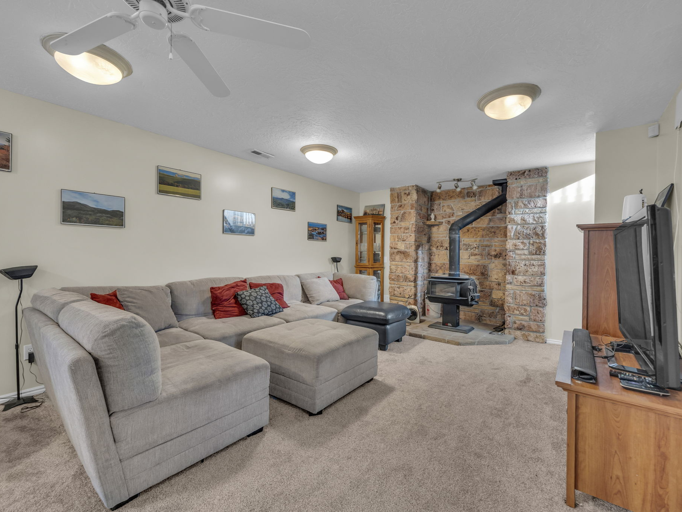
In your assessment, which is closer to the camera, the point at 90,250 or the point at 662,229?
the point at 662,229

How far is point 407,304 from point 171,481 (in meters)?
4.35

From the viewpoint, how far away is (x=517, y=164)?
3.94 meters

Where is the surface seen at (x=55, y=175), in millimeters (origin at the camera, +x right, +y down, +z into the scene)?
(-2453, -695, 2636)

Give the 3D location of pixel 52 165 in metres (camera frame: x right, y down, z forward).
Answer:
(-2.46, -0.78, 2.62)

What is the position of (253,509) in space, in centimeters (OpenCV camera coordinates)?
(-39, 115, 137)

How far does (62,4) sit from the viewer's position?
1.51m

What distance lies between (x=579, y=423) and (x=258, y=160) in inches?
161

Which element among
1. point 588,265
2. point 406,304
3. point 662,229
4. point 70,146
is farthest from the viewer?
point 406,304

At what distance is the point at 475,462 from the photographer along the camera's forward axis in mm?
1671

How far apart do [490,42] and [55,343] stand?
2750 millimetres

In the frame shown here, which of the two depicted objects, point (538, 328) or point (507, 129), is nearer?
point (507, 129)

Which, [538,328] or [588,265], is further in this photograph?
[538,328]

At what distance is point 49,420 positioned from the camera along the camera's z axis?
6.98 feet

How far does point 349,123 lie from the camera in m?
2.83

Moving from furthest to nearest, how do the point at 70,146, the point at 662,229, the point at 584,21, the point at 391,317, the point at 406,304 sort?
the point at 406,304 → the point at 391,317 → the point at 70,146 → the point at 584,21 → the point at 662,229

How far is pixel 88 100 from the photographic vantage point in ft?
8.29

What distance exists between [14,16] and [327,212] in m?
4.09

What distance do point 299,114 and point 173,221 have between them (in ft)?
6.29

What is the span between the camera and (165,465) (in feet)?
5.00

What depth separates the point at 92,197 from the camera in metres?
2.84

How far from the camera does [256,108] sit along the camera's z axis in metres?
2.59

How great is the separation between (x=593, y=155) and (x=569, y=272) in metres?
1.48
